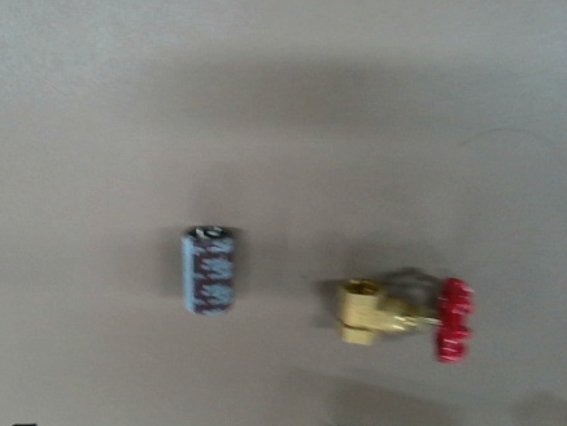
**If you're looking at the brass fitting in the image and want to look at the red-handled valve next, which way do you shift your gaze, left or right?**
right

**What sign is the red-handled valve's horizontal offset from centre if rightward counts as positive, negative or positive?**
positive

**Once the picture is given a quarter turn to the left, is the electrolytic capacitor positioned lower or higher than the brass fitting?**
lower

